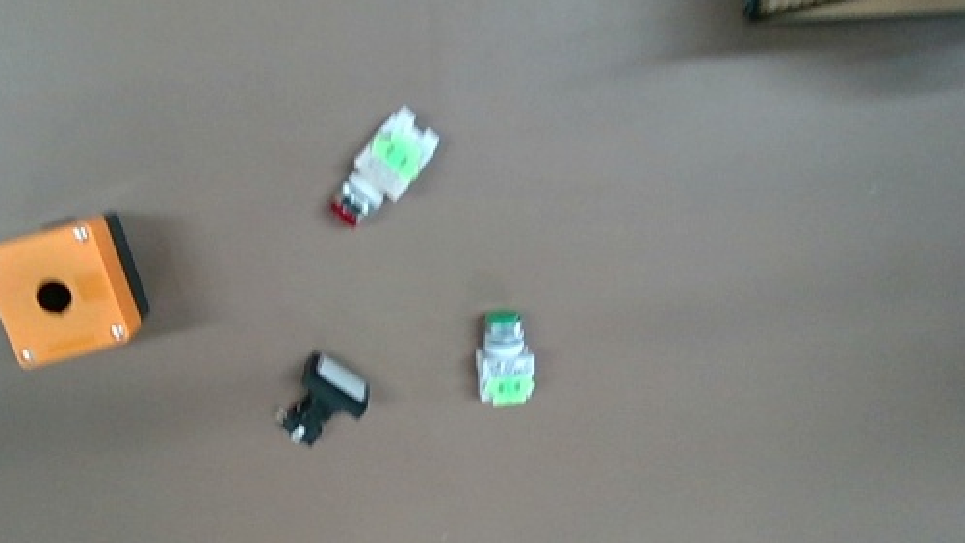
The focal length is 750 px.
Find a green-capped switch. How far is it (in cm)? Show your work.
Pixel: (501, 366)
Opposite edges: (504, 312), (504, 407)
Size in the image = 407 - 312 = 95 px
Physical size ~ 6.9 cm
Depth = focal length * physical size / size in the image = 750 * 6.9 / 95 = 54.5 cm
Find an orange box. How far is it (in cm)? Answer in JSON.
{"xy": [60, 291], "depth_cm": 46.2}
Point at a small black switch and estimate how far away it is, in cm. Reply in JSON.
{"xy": [326, 393], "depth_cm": 52.1}
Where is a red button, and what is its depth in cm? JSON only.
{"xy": [390, 166], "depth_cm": 48.9}
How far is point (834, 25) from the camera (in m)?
0.520
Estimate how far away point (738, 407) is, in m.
0.589
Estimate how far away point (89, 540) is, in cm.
56.5
